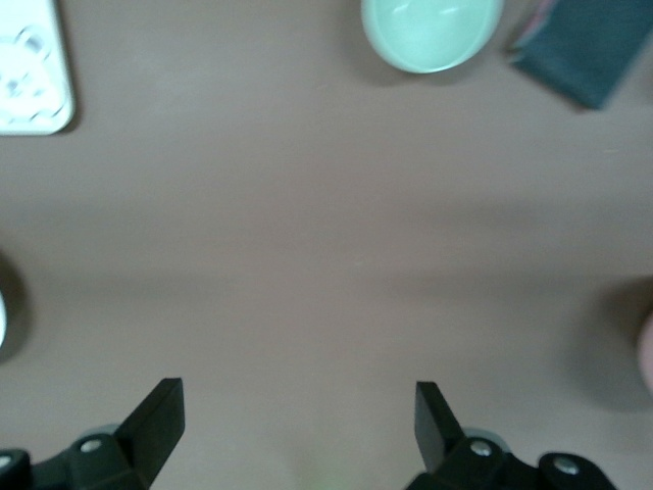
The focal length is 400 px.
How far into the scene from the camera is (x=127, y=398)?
0.57 meters

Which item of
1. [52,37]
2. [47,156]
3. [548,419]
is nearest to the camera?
[52,37]

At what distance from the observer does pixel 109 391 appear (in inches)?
22.52

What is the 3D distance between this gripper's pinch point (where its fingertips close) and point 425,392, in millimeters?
53

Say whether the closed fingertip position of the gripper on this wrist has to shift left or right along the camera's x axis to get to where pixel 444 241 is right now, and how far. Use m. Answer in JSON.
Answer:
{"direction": "right", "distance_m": 0.152}

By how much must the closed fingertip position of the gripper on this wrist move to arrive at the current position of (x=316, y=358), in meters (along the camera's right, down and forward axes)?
(-0.006, 0.093, 0.376)

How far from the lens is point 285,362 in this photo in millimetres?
544

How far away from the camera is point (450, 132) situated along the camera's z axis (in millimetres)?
447

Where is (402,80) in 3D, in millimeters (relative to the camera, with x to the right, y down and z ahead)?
(81, -184, 434)

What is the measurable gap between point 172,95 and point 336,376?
0.41 meters

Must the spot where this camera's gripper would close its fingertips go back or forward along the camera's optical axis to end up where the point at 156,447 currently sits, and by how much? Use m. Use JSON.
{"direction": "back", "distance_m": 0.037}

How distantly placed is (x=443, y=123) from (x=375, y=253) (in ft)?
0.56

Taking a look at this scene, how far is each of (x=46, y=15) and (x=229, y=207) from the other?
0.923 feet

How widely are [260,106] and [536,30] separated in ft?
0.96

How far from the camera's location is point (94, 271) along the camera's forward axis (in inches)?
20.38

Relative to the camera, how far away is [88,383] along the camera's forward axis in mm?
570

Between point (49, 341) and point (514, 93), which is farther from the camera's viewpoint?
point (49, 341)

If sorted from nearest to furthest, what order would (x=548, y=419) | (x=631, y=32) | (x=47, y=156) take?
(x=631, y=32), (x=47, y=156), (x=548, y=419)

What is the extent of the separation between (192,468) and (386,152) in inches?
21.67

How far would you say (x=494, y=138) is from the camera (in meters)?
0.45

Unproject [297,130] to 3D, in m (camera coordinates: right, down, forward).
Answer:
(-0.036, -0.134, 0.454)

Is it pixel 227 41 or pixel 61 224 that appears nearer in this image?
pixel 227 41

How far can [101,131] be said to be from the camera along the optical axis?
46.5cm

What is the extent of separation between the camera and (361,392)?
1.809 ft

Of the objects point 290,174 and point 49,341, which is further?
point 49,341

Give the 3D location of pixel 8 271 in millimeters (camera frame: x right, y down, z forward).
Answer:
(-429, 33, 524)

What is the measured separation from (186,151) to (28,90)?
0.19 metres
